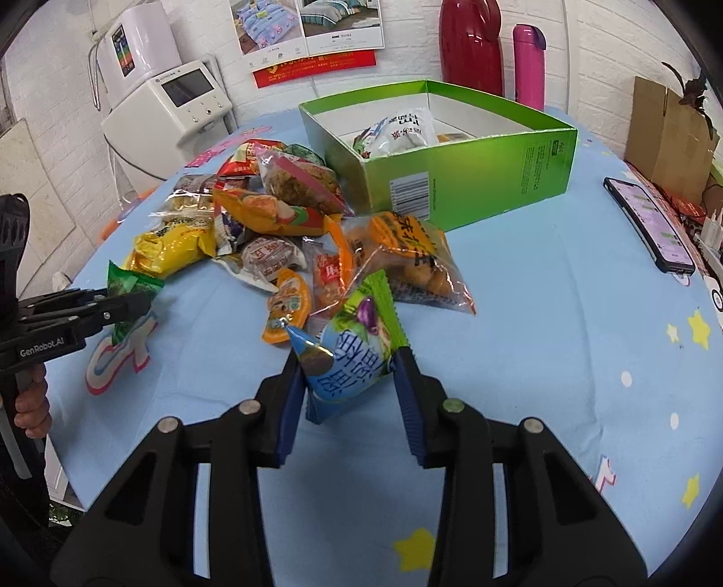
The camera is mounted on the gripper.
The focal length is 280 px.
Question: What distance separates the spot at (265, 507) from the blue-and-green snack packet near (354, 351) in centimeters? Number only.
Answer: 9

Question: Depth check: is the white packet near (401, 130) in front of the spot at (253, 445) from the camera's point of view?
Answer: nope

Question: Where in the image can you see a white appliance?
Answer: (172, 108)

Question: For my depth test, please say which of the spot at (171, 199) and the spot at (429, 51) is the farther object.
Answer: spot at (429, 51)

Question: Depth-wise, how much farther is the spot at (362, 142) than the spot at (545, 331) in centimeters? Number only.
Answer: 12

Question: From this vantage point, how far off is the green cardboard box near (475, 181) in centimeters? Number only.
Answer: 17

